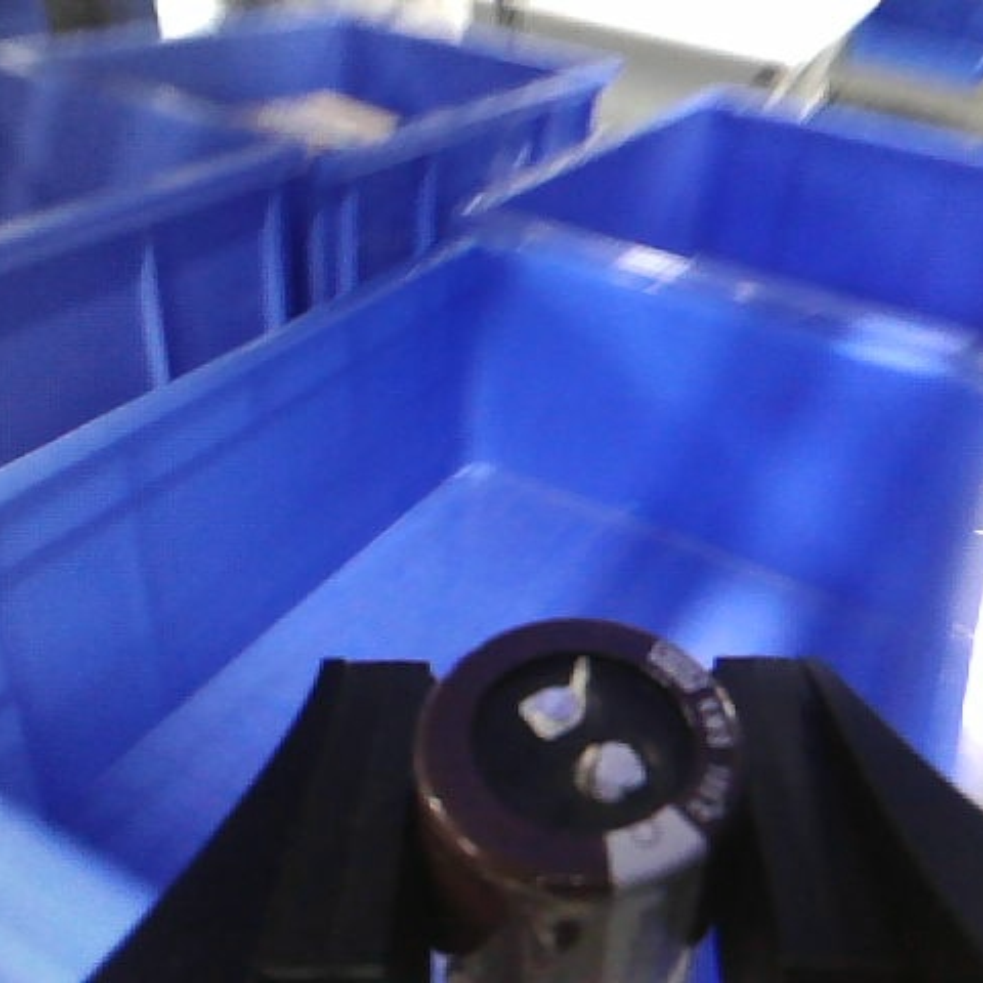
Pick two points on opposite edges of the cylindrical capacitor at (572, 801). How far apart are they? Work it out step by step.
Physical size ≈ 2.6 cm
Opposite edges: (420, 801), (734, 801)
Size in pixels = 734 - 420 = 314 px
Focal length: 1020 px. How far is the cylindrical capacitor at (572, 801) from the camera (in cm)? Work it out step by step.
Distance = focal length · physical size / size in pixels = 1020 · 2.6 / 314 = 8.4 cm
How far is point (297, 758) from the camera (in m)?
0.090
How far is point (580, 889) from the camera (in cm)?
8.1
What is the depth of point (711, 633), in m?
0.556
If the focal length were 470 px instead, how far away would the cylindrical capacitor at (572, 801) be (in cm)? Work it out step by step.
Distance = focal length · physical size / size in pixels = 470 · 2.6 / 314 = 3.9 cm
